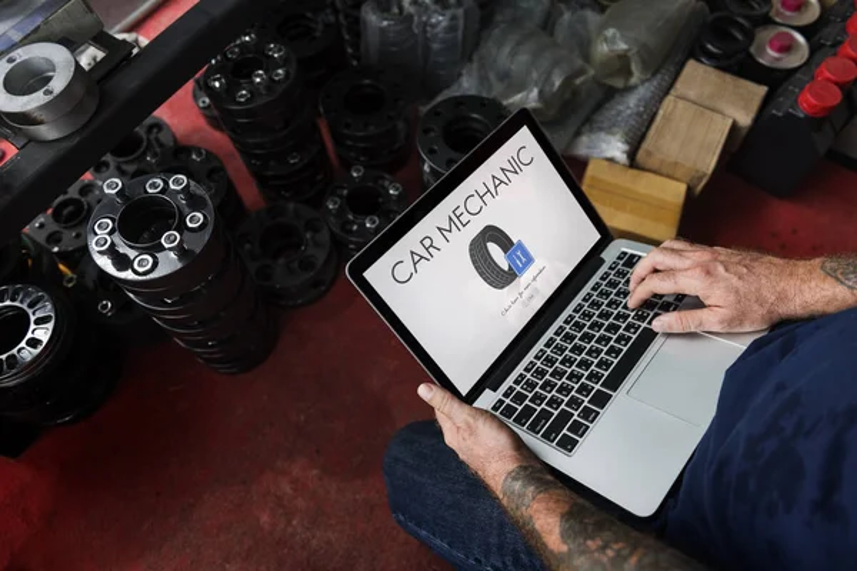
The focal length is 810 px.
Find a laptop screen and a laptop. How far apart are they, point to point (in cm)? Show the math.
Laptop screen: pixel (484, 259), depth ≈ 87.3 cm
Laptop: pixel (547, 319), depth ≈ 91.8 cm
Difference in the image plane ≈ 9.9 cm
Depth difference = 91.8 − 87.3 = 4.5 cm
Straight-line distance = √(difference in the image plane² + depth difference²) = √(9.9² + 4.5²) = 10.9 cm
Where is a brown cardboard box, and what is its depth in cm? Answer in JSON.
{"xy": [634, 201], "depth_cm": 123.5}
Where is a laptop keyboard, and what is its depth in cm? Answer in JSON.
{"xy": [583, 360], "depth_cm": 88.5}
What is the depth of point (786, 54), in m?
1.295
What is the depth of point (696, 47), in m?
1.349
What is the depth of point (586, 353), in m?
0.890
